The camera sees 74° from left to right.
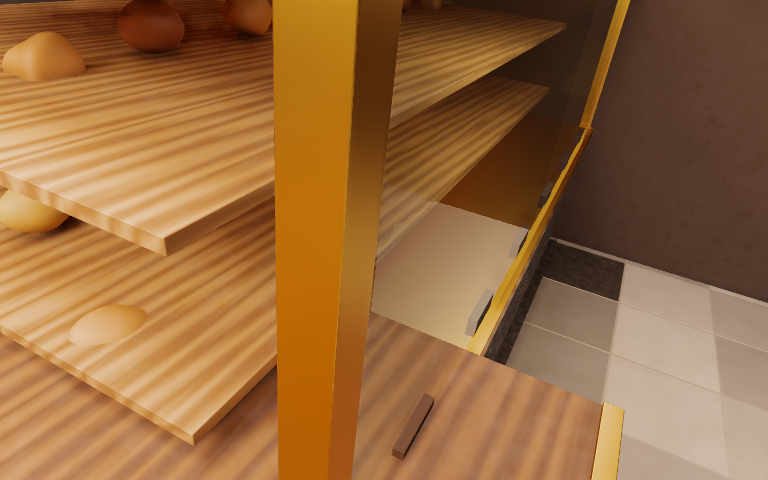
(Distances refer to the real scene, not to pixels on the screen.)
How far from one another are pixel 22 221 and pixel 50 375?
38.0 cm

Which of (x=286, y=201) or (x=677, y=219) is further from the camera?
(x=677, y=219)

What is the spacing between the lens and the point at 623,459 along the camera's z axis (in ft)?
6.694

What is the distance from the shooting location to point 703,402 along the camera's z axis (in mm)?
2353

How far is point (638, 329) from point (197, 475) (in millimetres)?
2594

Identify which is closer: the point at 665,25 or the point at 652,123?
the point at 665,25

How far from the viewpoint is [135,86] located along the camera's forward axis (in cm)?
106.8

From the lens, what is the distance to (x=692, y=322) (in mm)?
2876

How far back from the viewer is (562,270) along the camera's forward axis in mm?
3210

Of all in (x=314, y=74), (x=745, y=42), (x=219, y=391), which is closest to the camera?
(x=314, y=74)

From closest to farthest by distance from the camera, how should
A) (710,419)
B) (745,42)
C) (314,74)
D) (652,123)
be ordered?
(314,74) < (710,419) < (745,42) < (652,123)

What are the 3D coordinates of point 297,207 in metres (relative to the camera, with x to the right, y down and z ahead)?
(-0.062, -0.023, 0.367)

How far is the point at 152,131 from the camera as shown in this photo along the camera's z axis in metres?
0.865

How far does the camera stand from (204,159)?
0.788 metres

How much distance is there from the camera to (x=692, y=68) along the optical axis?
9.147ft

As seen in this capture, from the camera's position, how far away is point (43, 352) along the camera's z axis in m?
0.894

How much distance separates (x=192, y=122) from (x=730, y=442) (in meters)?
2.457

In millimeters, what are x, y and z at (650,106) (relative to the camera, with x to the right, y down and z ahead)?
(1549, -776, 2957)

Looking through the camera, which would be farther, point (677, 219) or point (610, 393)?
point (677, 219)

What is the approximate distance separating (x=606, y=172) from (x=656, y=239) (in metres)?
0.543

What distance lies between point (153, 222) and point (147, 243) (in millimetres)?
27

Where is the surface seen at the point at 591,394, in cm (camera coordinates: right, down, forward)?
(94.9, 70.6, 232.6)

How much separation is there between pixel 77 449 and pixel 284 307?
634mm
